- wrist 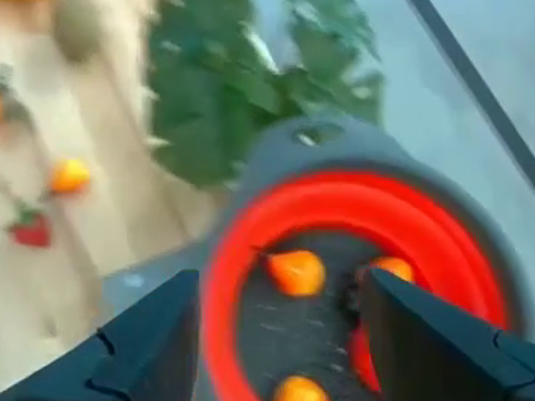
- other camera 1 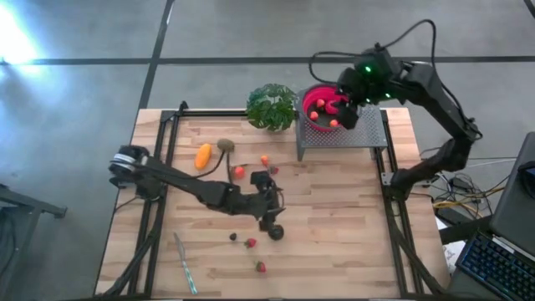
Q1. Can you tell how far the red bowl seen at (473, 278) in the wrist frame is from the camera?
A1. about 31.5 centimeters

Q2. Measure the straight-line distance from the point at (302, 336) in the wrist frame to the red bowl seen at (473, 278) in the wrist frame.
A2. about 11.4 centimeters

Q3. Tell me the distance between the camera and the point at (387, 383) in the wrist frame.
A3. about 9.3 centimeters

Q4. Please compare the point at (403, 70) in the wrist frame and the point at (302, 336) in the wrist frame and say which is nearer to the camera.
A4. the point at (302, 336) in the wrist frame

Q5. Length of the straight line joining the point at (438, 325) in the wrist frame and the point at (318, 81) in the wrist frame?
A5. about 29.0 centimeters

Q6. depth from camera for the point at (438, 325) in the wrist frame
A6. about 7.7 centimeters

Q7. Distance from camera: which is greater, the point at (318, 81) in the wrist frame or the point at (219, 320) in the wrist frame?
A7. the point at (318, 81) in the wrist frame

